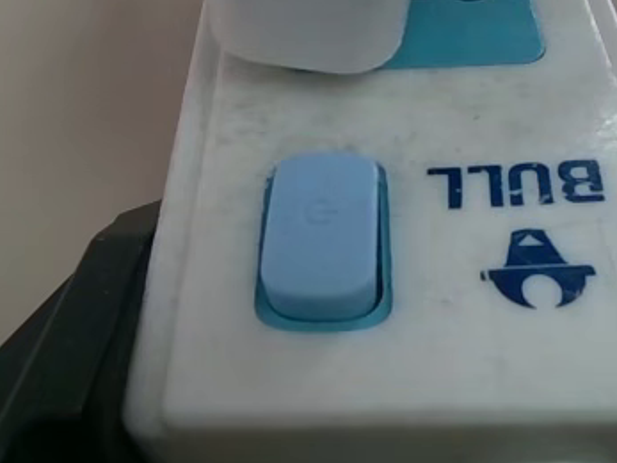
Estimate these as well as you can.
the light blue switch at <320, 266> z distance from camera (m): 0.07
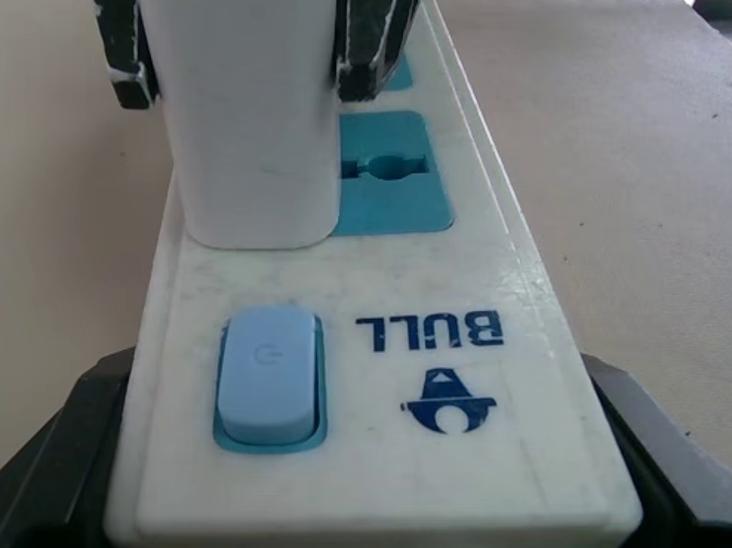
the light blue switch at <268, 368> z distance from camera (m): 0.07
